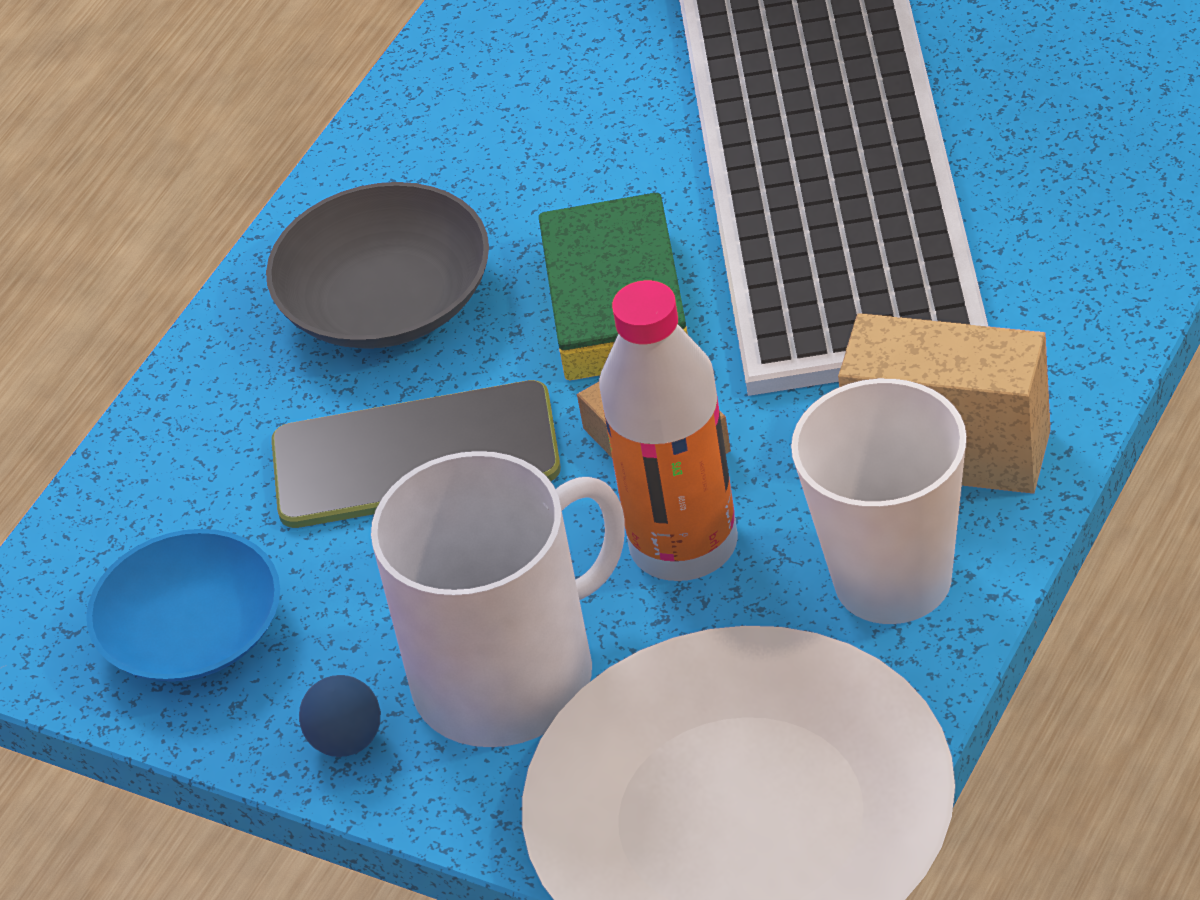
sensor-to-keyboard @ (825, 178) distance: 1.98 meters
the phone @ (400, 440) observed depth: 1.89 meters
the spot at pixel (405, 725) camera range: 1.77 meters
dist the spot at pixel (757, 266) to the keyboard @ (825, 178): 0.08 meters
direct distance the cup @ (878, 463)–the phone @ (400, 440): 0.27 meters
farther target (the spot at pixel (959, 838), the box @ (972, 382)): The spot at pixel (959, 838)
